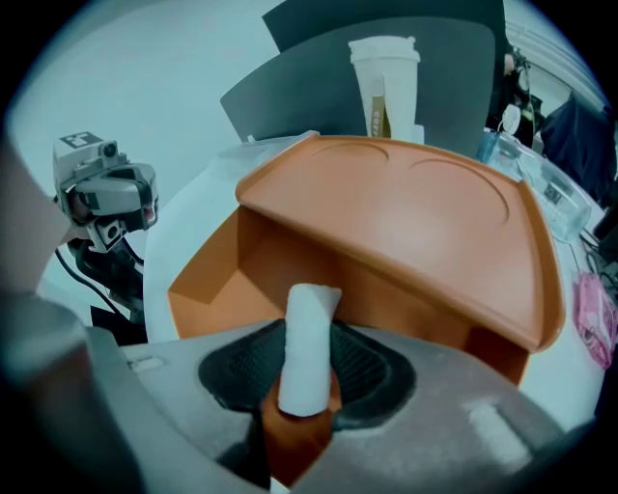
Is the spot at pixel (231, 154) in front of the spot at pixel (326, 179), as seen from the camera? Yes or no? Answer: No
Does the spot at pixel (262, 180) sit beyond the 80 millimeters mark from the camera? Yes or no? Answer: Yes
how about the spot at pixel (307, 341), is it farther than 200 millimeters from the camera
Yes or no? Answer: No
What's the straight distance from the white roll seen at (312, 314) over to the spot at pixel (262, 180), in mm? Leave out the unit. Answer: 134
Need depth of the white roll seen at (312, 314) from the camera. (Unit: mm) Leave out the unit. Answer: 97
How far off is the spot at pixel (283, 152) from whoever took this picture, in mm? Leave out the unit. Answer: 149
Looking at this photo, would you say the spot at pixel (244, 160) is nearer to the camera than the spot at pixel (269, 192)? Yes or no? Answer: No
